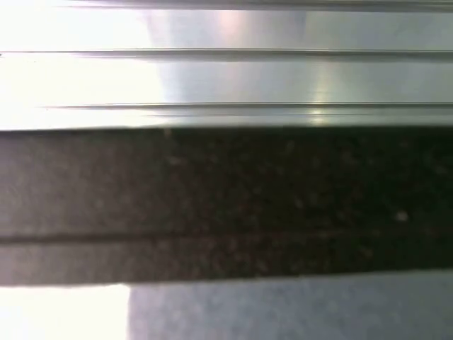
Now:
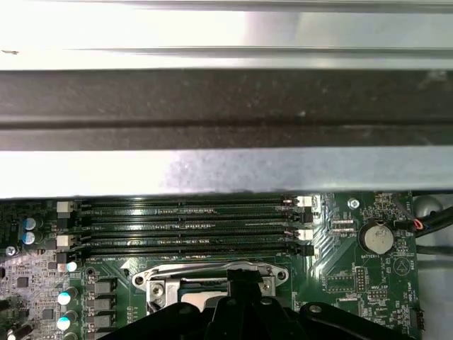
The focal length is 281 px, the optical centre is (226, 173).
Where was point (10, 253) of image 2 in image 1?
out of view
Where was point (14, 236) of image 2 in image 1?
out of view
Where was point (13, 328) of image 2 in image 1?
out of view
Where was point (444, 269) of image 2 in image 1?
out of view
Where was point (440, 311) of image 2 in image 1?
out of view
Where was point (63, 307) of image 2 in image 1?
out of view
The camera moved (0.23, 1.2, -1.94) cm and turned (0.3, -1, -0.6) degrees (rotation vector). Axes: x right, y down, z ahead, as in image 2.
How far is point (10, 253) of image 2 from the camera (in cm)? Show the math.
Same point in image 1: out of view, so can't triangulate
Depth by eye ≈ 17.9 cm
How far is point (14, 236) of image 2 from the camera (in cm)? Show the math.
Same point in image 1: out of view, so can't triangulate
Depth by eye ≈ 18.1 cm
